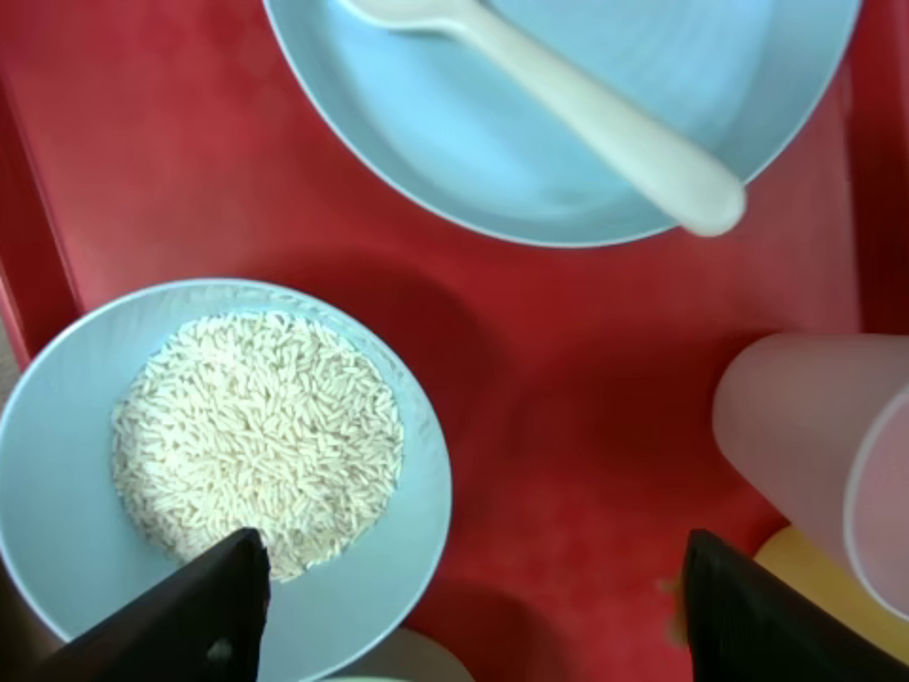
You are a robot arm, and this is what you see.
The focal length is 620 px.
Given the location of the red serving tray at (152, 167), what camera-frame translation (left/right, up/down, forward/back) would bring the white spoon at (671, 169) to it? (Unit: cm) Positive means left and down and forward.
(+15.9, -0.3, +0.6)

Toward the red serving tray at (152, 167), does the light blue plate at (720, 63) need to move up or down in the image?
down

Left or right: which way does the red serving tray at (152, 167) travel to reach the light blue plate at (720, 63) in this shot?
right

